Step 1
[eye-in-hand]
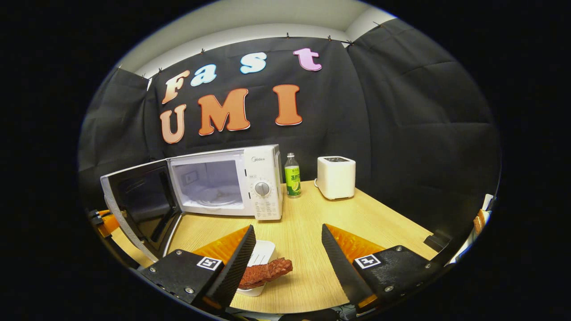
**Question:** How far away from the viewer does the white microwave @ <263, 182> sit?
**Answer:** approx. 36.7 centimetres

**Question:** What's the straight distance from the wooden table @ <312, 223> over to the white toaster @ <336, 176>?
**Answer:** approx. 20.9 centimetres

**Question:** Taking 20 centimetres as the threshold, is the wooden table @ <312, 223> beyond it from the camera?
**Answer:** yes

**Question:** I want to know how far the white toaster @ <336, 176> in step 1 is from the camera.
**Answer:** approx. 48.9 centimetres

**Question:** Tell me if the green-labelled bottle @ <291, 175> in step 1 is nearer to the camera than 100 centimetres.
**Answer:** yes

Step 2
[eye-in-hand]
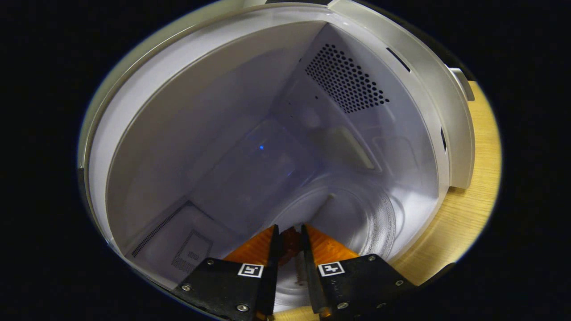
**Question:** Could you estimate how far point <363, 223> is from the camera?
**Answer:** approx. 13.2 centimetres

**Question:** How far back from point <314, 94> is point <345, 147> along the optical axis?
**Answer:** approx. 4.6 centimetres

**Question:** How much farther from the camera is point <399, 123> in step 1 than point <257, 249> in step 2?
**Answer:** 49.8 centimetres

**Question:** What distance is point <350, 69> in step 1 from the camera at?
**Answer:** approx. 74.9 centimetres

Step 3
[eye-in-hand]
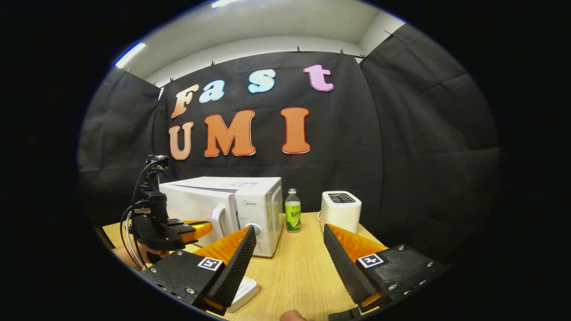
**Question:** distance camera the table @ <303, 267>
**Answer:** approx. 28.5 centimetres

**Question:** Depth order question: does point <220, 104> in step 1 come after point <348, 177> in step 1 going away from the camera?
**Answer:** yes

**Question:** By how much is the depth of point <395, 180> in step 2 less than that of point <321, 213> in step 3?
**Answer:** 43.7 centimetres

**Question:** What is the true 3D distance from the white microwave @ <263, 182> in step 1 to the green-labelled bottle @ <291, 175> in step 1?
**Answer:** approx. 23.7 centimetres

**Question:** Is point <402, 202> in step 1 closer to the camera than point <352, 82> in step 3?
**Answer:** yes

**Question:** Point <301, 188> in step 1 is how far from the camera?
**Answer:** approx. 69.7 centimetres

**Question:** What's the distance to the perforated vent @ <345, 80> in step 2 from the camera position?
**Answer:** approx. 7.8 centimetres

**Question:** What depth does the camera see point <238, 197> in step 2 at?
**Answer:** approx. 27.8 centimetres

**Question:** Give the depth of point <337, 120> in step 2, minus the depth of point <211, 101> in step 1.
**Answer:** -60.5 centimetres

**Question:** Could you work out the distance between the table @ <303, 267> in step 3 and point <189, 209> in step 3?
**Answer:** approx. 37.6 centimetres

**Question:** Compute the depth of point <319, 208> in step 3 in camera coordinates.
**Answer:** approx. 75.9 centimetres

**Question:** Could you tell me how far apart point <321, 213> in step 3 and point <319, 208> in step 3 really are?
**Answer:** approx. 20.6 centimetres

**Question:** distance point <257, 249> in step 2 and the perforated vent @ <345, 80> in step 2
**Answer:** approx. 15.5 centimetres

